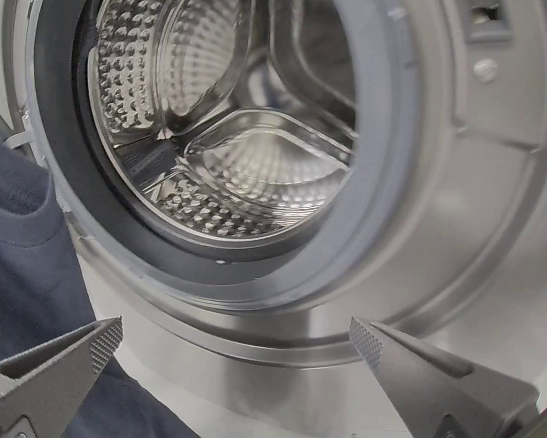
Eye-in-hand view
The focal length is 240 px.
> From where this photo was taken, how far away is point (324, 84)?
330 millimetres
> How far does point (88, 35) lie from the point of view of this shot?
159 millimetres
> camera distance: point (264, 420) less than point (391, 182)? (yes/no)
No
